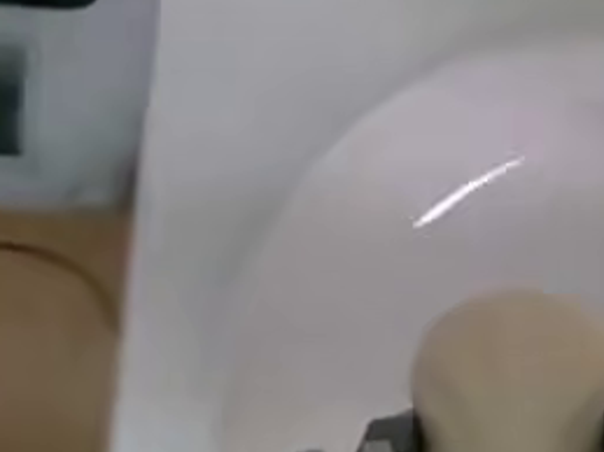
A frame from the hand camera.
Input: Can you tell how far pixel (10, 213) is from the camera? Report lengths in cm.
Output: 116.6 cm or so.
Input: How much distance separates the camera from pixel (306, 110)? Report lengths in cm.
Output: Roughly 33.9 cm.
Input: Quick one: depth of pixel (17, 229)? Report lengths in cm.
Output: Maybe 116.5 cm.
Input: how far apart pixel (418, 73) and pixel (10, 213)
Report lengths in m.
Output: The distance is about 0.944 m.
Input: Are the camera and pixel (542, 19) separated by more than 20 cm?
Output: Yes
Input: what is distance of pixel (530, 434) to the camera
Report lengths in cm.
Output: It's roughly 21.3 cm from the lens.
